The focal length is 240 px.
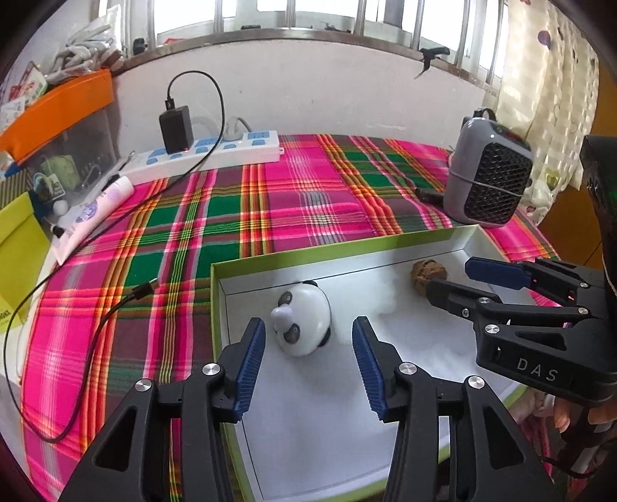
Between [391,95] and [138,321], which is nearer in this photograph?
[138,321]

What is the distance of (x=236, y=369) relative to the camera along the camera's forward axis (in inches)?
3.04

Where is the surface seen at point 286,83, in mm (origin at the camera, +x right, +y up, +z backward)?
(-42, 349, -366)

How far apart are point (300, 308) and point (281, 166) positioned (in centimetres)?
23.0

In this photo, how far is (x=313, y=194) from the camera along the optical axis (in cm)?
26.0

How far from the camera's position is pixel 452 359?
14.0 centimetres

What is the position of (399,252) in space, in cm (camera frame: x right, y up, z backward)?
(7.5, 0.8, -18.5)

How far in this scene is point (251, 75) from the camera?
13.43 inches

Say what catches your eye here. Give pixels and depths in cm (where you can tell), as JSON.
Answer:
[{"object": "white power strip", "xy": [201, 151], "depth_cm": 28.2}, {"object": "grey fan heater", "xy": [488, 172], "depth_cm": 18.6}, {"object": "trailing cable", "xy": [92, 352]}, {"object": "brown walnut", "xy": [428, 277]}, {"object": "white panda-faced toy", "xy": [303, 323], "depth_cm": 13.3}]

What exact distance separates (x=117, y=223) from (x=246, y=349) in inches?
10.12

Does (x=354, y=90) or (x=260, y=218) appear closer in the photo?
(x=260, y=218)

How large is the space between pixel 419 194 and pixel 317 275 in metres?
0.194

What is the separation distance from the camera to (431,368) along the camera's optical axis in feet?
0.446

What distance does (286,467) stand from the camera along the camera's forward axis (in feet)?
0.311

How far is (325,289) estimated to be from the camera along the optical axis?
17.5cm

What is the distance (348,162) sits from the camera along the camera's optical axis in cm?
32.6

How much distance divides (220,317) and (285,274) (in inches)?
2.19

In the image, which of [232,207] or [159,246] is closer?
[159,246]
